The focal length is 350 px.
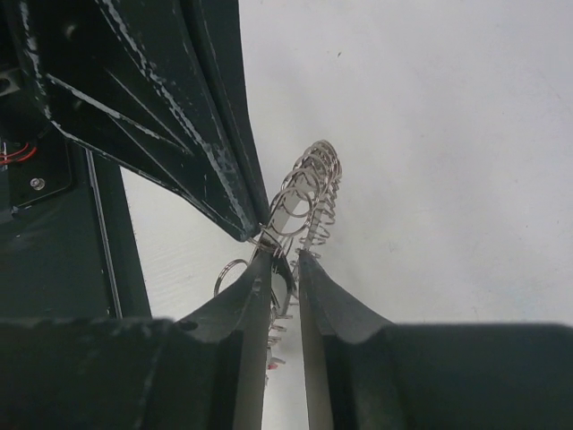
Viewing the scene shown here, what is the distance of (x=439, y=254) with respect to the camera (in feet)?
1.005

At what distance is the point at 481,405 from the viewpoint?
1.14 inches

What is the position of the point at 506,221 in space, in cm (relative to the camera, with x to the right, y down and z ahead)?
(19.5, 0.2, 30.9)

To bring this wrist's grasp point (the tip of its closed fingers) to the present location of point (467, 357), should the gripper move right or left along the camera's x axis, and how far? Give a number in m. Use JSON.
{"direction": "right", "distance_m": 0.018}

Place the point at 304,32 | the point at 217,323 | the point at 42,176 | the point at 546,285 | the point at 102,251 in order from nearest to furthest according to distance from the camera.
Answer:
the point at 217,323 < the point at 546,285 < the point at 102,251 < the point at 42,176 < the point at 304,32

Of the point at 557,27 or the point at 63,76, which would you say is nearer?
the point at 63,76

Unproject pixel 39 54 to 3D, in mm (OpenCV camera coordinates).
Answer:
(-69, -46, 96)

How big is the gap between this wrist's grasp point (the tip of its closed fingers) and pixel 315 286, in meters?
0.046

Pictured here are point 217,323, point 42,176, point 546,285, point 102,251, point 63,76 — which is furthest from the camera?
point 42,176

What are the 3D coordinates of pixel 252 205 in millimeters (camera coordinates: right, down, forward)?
(-12, -5, 122)

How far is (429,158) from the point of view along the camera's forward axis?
0.336 m

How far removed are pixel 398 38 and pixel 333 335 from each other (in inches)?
16.02

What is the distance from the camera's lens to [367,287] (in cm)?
30.5

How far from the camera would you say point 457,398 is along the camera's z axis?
0.096 feet

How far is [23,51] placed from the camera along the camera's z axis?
0.319 ft

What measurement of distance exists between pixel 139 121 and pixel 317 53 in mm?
336

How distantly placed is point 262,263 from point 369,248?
20.6cm

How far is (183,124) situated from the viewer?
10.0 centimetres

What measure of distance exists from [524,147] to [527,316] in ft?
0.517

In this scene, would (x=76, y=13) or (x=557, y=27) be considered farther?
(x=557, y=27)

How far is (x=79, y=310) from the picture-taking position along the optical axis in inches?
12.81

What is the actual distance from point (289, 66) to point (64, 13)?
0.329 metres

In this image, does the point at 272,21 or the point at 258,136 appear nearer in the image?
the point at 258,136

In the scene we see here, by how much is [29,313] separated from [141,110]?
323 millimetres

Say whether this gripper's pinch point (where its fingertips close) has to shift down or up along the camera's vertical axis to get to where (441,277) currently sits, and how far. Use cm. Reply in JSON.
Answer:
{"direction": "down", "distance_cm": 3.2}

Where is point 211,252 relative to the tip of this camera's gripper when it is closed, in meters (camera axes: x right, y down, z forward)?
(-0.071, 0.013, 0.182)

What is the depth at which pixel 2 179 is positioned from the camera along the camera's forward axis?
0.379 m
